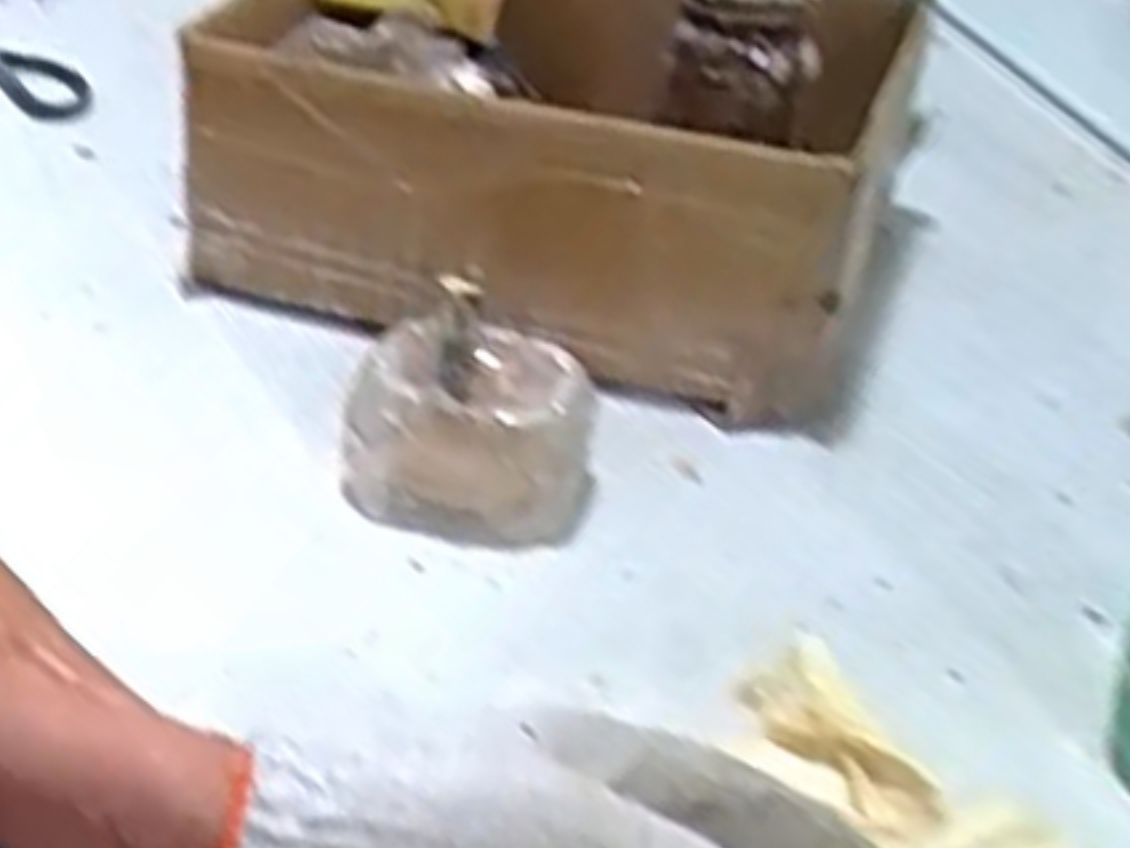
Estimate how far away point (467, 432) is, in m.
0.653
